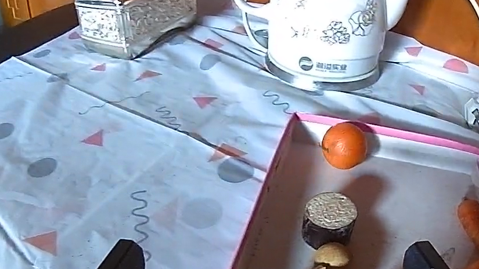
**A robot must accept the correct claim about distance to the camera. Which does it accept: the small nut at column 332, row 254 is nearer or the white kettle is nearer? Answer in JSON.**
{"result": "the small nut is nearer"}

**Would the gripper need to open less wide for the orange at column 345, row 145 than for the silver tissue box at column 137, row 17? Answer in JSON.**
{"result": "yes"}

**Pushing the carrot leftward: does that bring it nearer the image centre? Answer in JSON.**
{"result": "yes"}

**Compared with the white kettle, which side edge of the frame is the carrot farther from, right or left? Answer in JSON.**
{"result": "left"}

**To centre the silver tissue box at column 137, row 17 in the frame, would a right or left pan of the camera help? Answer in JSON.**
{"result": "left"}

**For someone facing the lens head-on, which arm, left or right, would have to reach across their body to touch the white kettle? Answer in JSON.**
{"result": "right"}

